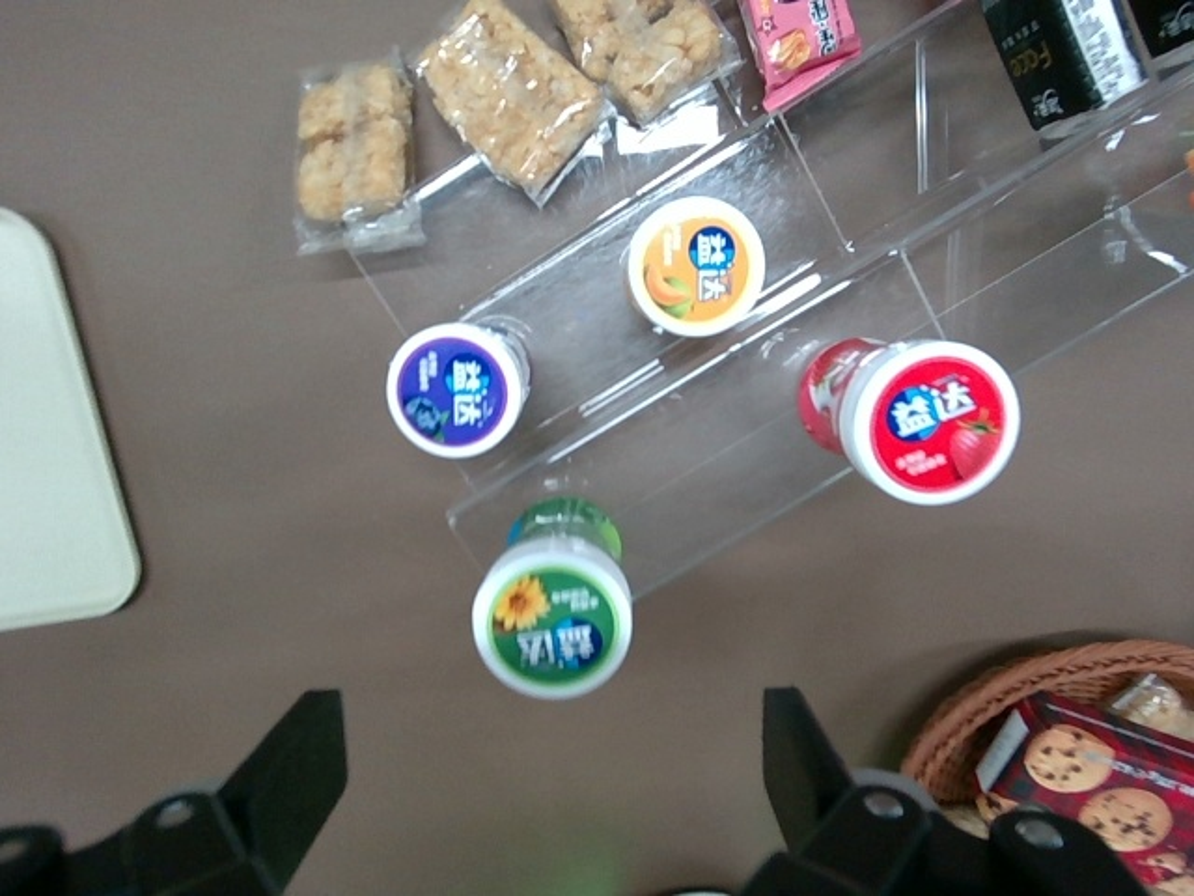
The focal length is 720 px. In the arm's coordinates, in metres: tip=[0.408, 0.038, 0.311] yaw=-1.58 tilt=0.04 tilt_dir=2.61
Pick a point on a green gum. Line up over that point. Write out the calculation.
Green gum: pixel (553, 616)
Going straight down, the gripper lands at: (583, 564)
Error right in the image ≈ -0.010 m
Error up in the image ≈ -0.018 m
Image right, in the arm's axes = (cos(yaw), sin(yaw)) = (cos(-1.58), sin(-1.58)) = (-0.009, -1.000)
Image up, in the arm's axes = (-sin(yaw), cos(yaw)) = (1.000, -0.009)
Move = error right × image right + error up × image up = -0.010 × (-0.009, -1.000) + (-0.018) × (1.000, -0.009) = (-0.018, 0.010) m
Target = tip + move = (0.408, 0.038) + (-0.018, 0.010) = (0.390, 0.048) m
Length of the move = √((-0.018)² + 0.010²) = 0.021 m
Lined up to begin with (within 0.02 m)? 0.021 ≥ 0.02, so no
